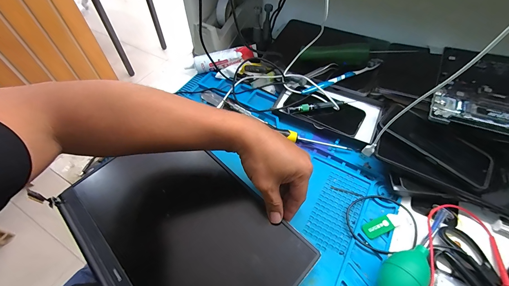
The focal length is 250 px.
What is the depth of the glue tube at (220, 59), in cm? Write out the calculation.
Edges: (185, 68), (255, 52)
Real size ≈ 16.5 cm
Apparent size = √((255 − 185)² + (68 − 52)²) = 72 px
Distance = focal length × real size ÷ apparent size = 250 × 16.5 ÷ 72 = 57.3 cm
